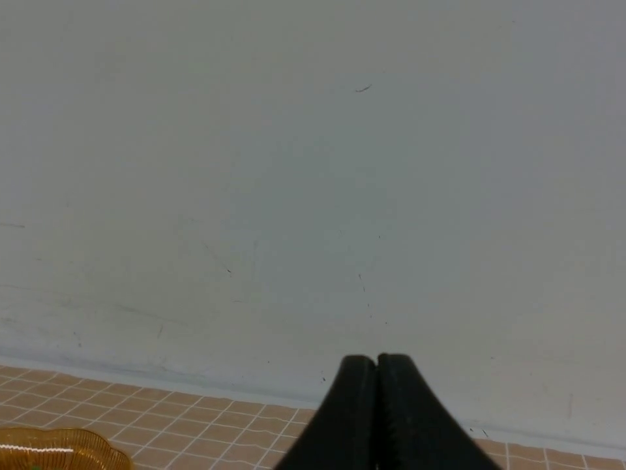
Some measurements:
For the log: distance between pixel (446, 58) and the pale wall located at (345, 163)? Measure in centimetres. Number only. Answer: 18.3
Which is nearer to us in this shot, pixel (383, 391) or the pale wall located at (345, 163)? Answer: pixel (383, 391)
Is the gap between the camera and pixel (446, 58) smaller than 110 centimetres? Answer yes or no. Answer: Yes.
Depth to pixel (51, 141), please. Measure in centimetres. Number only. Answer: 89.2
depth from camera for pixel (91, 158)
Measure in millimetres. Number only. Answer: 881
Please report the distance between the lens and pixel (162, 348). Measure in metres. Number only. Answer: 0.928
